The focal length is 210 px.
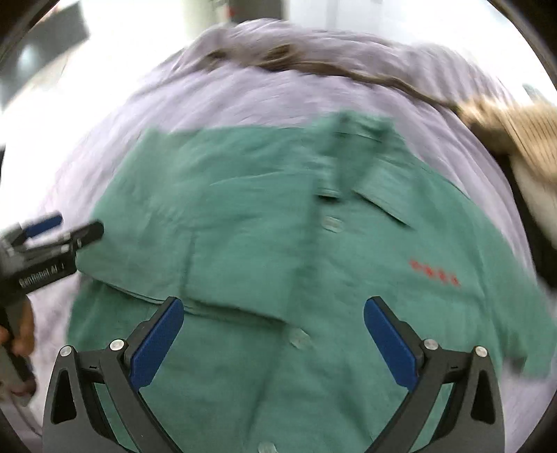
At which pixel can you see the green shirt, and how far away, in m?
[279, 244], 0.181 m

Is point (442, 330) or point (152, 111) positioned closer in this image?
point (442, 330)

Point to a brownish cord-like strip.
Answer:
(313, 68)

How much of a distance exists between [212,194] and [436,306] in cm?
23.8

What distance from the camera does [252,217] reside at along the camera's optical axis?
192 mm

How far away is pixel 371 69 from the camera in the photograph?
1.151 feet

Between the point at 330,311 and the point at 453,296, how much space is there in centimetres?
13.1

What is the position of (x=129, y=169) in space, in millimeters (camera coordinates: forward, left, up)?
(218, 183, 87)

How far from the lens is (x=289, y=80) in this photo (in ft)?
1.04

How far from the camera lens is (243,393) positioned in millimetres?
130

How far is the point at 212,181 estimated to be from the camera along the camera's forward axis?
20.8 cm

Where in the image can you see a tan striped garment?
(522, 139)

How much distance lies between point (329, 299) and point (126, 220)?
0.684ft

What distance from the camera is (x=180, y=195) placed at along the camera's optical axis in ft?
0.66

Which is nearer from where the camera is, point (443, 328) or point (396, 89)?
point (443, 328)

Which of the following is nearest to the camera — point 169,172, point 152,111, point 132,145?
point 169,172

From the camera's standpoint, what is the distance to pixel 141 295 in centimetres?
15.9

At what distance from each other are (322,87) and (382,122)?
0.15 m

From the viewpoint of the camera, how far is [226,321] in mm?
156

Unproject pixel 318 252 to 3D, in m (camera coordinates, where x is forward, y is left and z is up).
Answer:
(0.177, -0.037, -0.013)
